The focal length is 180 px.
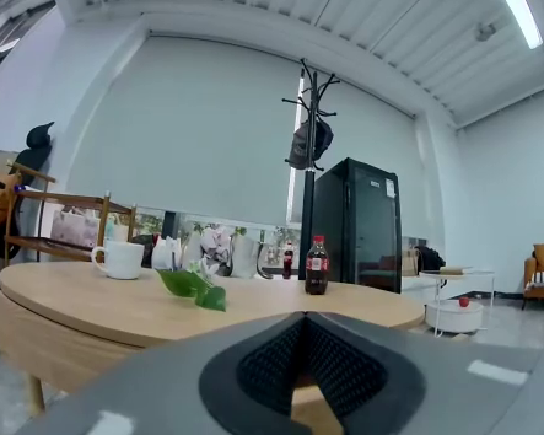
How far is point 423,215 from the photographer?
1769 millimetres

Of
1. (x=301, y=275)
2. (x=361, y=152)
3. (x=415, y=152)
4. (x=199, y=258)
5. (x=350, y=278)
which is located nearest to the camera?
(x=350, y=278)

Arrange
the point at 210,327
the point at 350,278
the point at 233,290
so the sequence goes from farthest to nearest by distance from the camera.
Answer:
the point at 350,278 > the point at 233,290 > the point at 210,327

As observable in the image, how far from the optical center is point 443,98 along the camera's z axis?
5.978 feet

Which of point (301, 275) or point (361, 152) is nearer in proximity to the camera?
point (301, 275)

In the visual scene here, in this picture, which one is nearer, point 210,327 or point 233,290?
point 210,327

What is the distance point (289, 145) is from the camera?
151.4 cm

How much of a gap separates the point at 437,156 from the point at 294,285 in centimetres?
255.6

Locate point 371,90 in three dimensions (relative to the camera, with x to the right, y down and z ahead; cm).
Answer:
(120.9, -167.4, 190.4)

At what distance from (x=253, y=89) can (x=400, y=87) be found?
190.8 centimetres

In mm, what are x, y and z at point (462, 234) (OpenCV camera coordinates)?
(2455, 203, 1646)

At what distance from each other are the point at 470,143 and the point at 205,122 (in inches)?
148.82

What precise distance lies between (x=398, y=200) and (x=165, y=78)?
6.883ft

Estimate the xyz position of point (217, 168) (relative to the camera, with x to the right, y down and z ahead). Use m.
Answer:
(-0.399, -0.352, 1.349)

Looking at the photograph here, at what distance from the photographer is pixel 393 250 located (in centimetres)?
84.0

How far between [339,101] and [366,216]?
1597 millimetres

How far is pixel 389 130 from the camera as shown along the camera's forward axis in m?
1.877

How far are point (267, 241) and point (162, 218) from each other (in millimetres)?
787

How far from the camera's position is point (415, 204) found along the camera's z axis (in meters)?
1.765

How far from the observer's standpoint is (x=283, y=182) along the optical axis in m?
1.442

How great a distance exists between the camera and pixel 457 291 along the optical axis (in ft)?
5.146

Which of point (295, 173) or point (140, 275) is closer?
point (140, 275)

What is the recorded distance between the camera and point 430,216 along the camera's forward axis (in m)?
1.744
